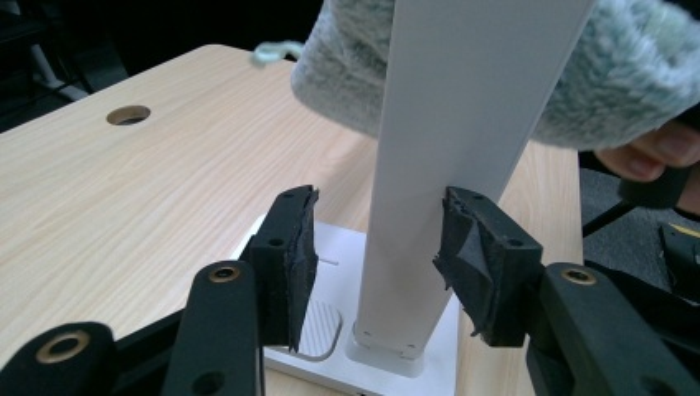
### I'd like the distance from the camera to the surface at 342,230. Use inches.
Around 12.1 inches.

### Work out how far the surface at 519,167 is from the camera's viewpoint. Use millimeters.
The surface at 519,167 sits about 401 millimeters away.

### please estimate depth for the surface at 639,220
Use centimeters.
About 132.3 centimeters from the camera.

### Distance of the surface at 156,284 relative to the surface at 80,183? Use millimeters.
The distance is about 159 millimeters.

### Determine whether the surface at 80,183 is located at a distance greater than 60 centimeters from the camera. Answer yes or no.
no

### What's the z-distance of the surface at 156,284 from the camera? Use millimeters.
Around 266 millimeters.

